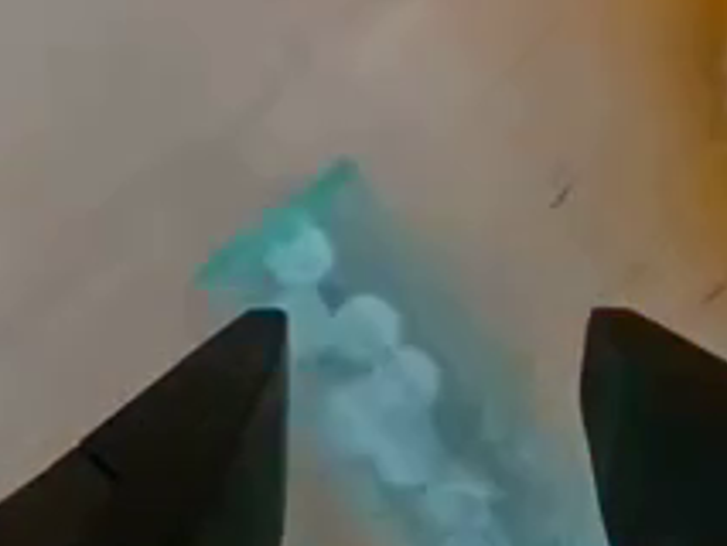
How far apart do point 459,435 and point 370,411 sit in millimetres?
12

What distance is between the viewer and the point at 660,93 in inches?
5.75

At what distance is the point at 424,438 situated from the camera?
5.44 inches

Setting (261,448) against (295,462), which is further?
(295,462)

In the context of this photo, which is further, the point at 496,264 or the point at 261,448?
the point at 496,264

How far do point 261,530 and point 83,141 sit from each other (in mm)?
59

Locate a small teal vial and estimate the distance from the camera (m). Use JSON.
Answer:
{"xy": [428, 458], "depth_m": 0.138}

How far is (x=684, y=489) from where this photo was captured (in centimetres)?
7.8

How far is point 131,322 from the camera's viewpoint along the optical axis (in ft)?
0.433

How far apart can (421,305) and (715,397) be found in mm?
57

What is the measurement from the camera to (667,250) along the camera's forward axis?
146 millimetres

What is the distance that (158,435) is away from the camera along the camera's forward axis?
78 millimetres

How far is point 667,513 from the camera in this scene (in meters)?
0.082

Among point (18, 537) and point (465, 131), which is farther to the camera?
point (465, 131)

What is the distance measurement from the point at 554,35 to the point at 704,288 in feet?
0.127

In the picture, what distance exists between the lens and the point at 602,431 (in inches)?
3.72

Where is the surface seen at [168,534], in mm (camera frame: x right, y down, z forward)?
(-11, 15, 65)

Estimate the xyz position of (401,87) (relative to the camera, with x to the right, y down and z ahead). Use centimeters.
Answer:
(0.5, -2.4, 13.8)
